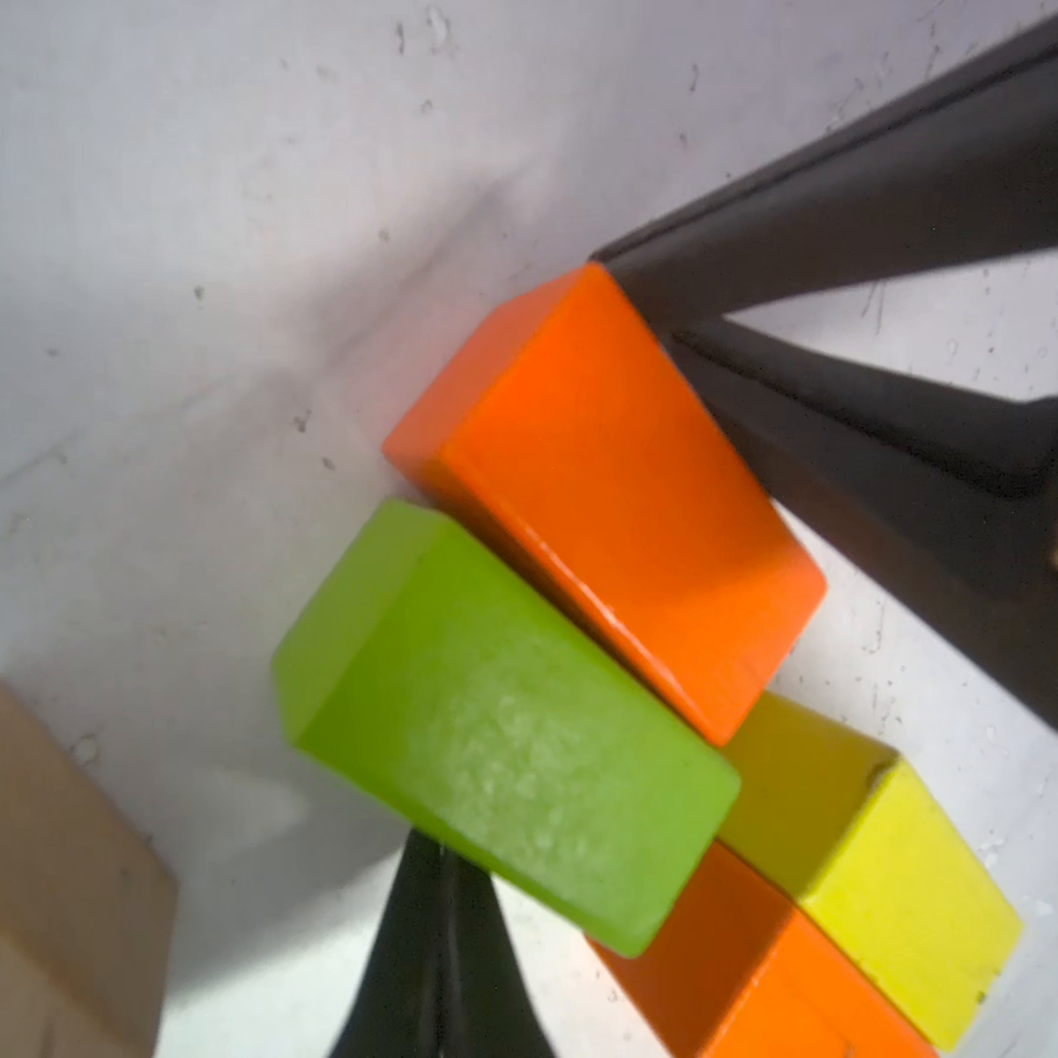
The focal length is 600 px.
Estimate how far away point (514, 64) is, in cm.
9.4
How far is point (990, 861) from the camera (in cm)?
16.6
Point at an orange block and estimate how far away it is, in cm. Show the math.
Location: (563, 443)
Opposite edges: (549, 595), (707, 415)
Apparent span = √((707 - 549)² + (595 - 415)²) = 240 px
True span ≈ 3.1 cm
Distance = focal length × true span / apparent span = 600 × 3.1 / 240 = 7.8 cm
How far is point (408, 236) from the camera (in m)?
0.09
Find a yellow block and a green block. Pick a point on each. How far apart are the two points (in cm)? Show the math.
Yellow block: pixel (840, 824), depth ≈ 9.8 cm
Green block: pixel (452, 696), depth ≈ 6.9 cm
Gap across the image ≈ 7.0 cm
Depth gap = 9.8 - 6.9 = 2.9 cm
Straight-line distance = √(gap across the image² + depth gap²) = √(7.0² + 2.9²) = 7.6 cm
